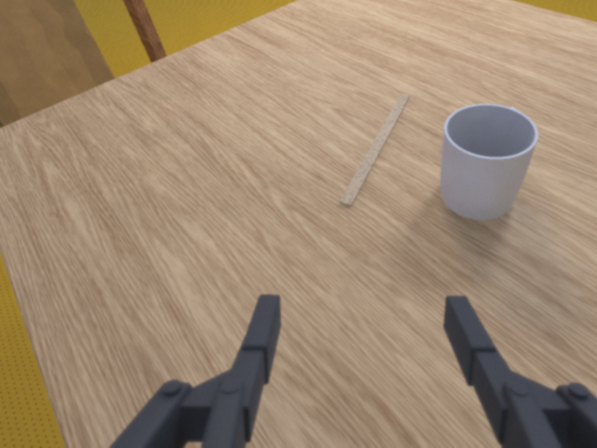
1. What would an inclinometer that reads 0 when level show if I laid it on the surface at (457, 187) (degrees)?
87 deg
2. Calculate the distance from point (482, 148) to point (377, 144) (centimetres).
12.1 cm
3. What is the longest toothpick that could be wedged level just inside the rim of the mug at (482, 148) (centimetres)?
7.5 cm
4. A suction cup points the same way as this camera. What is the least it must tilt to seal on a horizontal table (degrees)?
41 deg
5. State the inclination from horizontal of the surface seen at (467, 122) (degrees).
90 deg
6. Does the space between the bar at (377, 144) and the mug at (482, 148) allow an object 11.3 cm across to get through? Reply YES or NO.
NO
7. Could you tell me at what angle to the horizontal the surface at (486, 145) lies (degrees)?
87 deg
